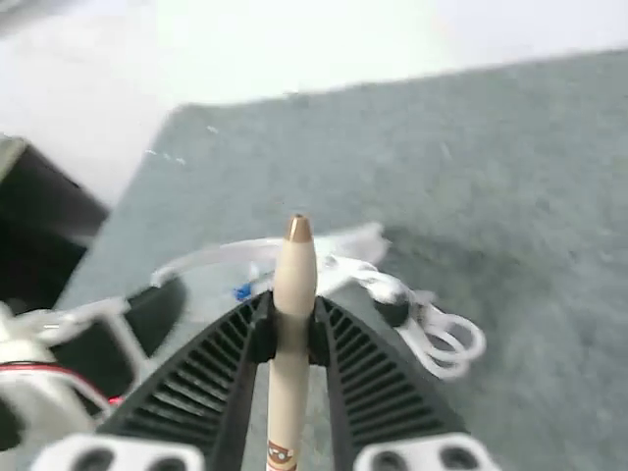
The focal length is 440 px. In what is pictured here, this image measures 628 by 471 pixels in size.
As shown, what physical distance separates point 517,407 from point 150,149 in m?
0.753

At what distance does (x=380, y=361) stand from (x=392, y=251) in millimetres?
365

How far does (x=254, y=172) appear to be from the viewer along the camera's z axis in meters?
0.662

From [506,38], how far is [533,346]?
1.163 ft

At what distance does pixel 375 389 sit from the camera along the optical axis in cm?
9.5

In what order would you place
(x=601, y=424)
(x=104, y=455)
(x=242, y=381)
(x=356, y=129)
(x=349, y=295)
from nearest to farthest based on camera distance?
(x=104, y=455), (x=242, y=381), (x=601, y=424), (x=349, y=295), (x=356, y=129)

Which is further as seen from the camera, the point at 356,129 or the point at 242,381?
the point at 356,129

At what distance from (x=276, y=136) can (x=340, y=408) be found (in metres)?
0.626

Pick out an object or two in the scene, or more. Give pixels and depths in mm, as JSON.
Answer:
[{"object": "cream pen", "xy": [293, 265], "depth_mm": 118}]

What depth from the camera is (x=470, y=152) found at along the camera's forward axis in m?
0.497

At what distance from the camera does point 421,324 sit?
36.4 cm

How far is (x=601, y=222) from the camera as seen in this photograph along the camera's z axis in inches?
15.22

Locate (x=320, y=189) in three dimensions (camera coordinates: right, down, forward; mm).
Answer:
(-3, -60, 573)

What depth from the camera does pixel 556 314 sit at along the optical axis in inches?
13.03

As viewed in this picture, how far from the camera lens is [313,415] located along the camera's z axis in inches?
15.26

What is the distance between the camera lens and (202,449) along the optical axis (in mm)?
80

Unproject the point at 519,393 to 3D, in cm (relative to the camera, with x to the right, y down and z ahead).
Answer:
(14.1, 11.3, 31.8)

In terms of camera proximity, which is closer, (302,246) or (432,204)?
(302,246)
